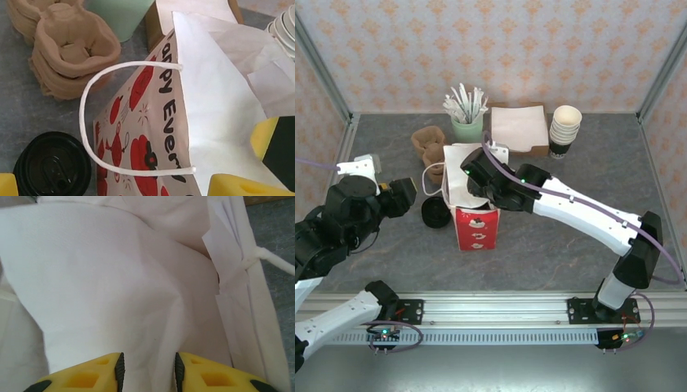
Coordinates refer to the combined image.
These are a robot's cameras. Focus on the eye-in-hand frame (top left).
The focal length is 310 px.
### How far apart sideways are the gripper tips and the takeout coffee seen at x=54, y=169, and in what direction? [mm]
left: 72 mm

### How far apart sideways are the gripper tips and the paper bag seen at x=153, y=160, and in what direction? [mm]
right: 33 mm

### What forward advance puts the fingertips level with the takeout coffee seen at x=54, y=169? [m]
0.224 m

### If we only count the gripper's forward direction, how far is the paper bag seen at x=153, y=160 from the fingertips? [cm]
12.5 cm

